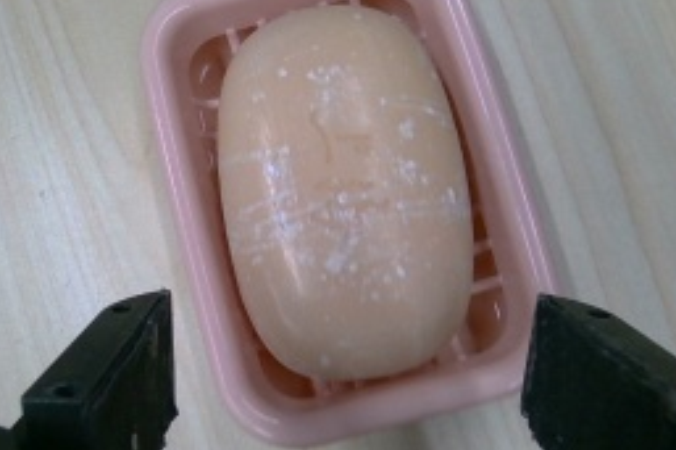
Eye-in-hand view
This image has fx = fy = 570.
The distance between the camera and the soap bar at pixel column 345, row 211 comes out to 13 cm.
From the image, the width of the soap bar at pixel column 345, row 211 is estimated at 6 cm.
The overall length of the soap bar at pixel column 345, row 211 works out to 9 cm.
